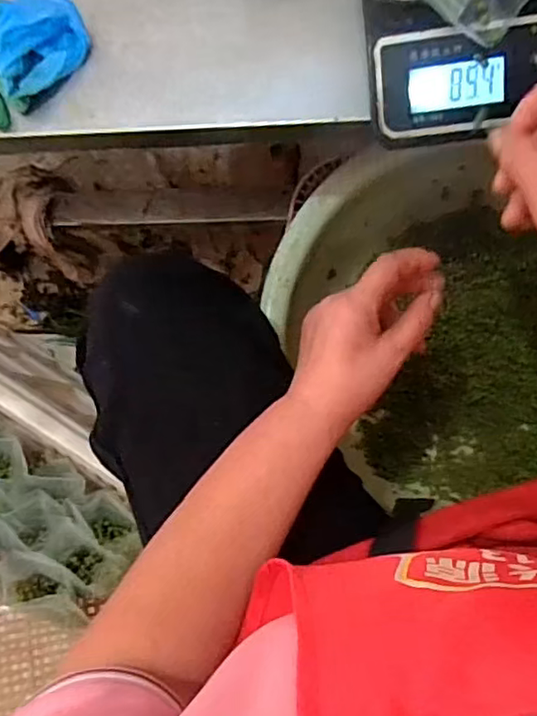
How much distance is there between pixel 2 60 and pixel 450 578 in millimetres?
461

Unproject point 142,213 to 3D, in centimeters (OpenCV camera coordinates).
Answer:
(-14.0, -15.7, 73.6)

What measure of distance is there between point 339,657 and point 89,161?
0.895 meters

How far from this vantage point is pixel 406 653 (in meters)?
0.226

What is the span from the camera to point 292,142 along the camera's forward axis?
0.953 m

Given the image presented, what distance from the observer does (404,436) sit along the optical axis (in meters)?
0.658

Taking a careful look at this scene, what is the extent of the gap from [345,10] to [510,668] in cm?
43.2

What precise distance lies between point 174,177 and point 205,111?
487 mm

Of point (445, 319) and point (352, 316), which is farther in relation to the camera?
point (445, 319)

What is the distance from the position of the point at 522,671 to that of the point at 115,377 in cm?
32.3

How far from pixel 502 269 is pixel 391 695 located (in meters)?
0.500

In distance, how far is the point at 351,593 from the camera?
0.892ft

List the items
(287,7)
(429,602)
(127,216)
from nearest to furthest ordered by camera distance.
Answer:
(429,602) < (287,7) < (127,216)

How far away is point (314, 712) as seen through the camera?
20.5 cm

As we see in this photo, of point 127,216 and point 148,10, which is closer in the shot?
point 148,10

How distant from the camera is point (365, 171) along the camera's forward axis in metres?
0.596

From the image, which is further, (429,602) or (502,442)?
(502,442)

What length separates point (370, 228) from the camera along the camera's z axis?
0.644m

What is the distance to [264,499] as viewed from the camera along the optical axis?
1.225 feet

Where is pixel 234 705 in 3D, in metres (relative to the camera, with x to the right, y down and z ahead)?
(-0.013, 0.127, 0.213)

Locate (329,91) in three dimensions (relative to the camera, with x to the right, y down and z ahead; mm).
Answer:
(44, -182, 467)

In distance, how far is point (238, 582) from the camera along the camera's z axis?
35.5 cm

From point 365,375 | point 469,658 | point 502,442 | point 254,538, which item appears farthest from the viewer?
point 502,442
